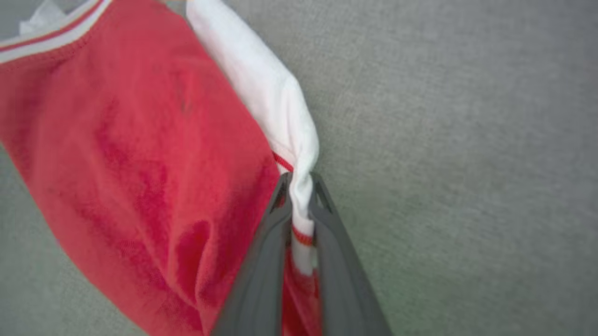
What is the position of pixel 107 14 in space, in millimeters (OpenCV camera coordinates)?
(-120, -95, 136)

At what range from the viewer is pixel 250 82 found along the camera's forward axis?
0.377 feet

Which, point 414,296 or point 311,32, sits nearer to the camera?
point 414,296

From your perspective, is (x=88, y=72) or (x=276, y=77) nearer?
(x=276, y=77)

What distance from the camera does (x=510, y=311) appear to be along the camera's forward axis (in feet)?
0.32

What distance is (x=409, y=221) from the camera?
11.1cm

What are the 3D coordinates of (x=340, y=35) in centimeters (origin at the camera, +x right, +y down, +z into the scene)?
(2.6, -7.9, 13.7)

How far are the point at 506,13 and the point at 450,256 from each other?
0.15 metres

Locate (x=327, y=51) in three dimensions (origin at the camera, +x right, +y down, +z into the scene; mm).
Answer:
(18, -68, 135)

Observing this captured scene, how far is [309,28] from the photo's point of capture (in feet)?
0.46

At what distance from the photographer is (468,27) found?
0.13m

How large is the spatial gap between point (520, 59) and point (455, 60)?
0.122 ft

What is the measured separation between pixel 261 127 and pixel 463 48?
0.12 m

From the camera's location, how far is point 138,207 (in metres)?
0.11

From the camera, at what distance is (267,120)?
0.375 ft

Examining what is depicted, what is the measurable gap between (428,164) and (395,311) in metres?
0.07

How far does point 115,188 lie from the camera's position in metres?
0.11

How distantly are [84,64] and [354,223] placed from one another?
18.8 centimetres

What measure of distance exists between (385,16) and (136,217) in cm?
17.9

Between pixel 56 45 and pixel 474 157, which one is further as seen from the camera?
pixel 56 45

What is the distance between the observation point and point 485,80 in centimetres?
12.1
